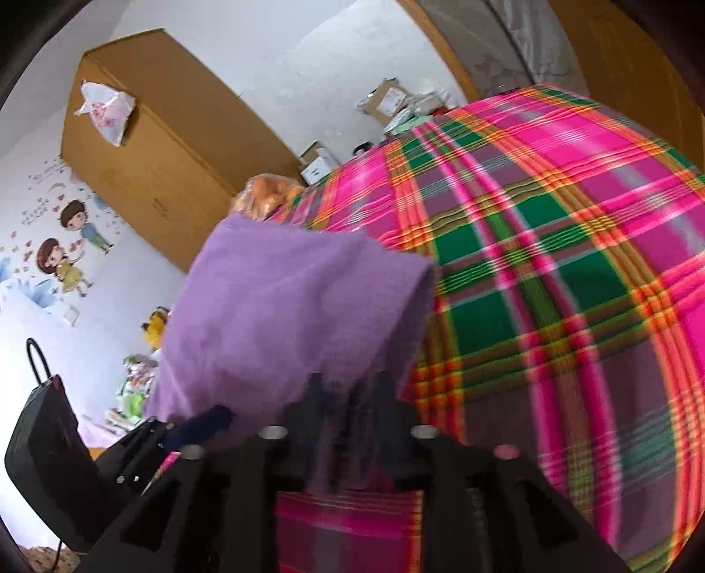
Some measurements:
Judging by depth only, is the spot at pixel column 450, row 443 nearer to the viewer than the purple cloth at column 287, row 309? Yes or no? Yes
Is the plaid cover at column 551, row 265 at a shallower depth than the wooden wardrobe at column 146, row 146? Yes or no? Yes
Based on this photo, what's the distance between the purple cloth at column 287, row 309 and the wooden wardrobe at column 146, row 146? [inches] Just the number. 48.8
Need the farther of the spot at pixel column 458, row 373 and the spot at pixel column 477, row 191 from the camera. spot at pixel column 477, row 191
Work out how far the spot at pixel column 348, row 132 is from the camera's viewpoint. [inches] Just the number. 46.4
